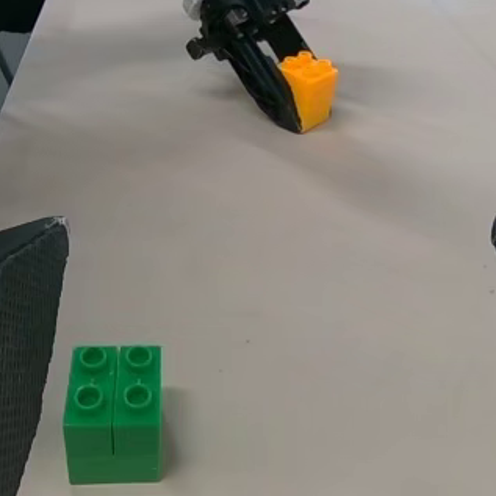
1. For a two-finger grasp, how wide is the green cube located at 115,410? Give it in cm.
2.9 cm.
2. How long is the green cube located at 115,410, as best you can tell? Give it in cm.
4.5 cm.
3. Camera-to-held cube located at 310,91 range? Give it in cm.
38.8 cm.
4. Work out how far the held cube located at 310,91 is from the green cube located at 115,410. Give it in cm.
25.0 cm.
